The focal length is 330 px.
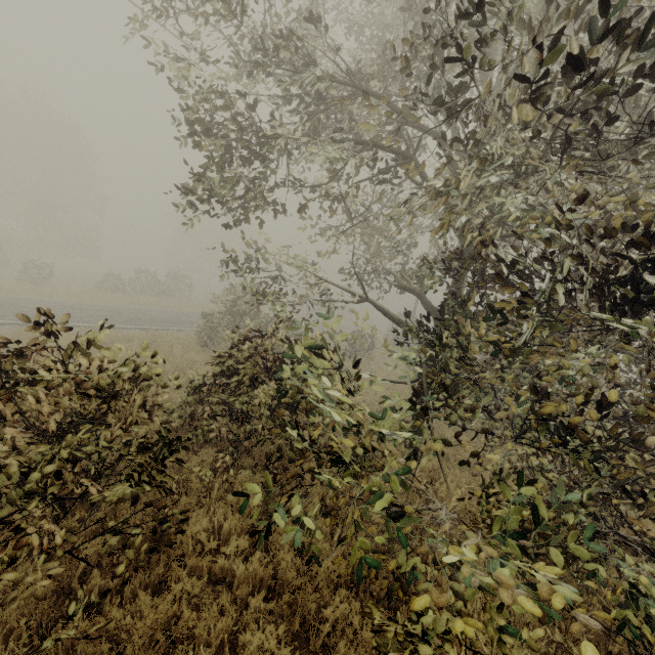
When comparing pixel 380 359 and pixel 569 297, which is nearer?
pixel 569 297

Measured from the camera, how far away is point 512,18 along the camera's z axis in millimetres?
2422

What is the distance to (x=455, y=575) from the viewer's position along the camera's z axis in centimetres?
281

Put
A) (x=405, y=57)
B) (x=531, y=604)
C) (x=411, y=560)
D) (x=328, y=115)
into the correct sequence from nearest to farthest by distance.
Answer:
(x=531, y=604)
(x=411, y=560)
(x=405, y=57)
(x=328, y=115)

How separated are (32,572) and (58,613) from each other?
151cm

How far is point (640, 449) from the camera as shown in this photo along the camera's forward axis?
4414 millimetres

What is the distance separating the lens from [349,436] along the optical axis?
9.39ft

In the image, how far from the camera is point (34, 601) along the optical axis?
132 inches

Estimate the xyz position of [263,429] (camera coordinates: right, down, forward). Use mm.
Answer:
(-1211, 1928, 6199)

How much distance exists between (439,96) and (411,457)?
169 inches

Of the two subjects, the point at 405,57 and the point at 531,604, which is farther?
the point at 405,57

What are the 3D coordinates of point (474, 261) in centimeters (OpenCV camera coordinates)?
(209, -94, 466)

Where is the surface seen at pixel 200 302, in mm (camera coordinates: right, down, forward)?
(-12632, -2486, 32469)

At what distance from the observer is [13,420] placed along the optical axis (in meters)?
3.17

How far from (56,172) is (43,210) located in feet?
21.4

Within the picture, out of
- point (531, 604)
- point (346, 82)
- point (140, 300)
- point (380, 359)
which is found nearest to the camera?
point (531, 604)

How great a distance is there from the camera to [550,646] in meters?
3.94

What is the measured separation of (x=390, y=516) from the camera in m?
2.24

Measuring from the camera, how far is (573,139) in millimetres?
3871

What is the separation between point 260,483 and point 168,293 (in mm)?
29775

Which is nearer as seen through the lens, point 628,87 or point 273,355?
point 628,87
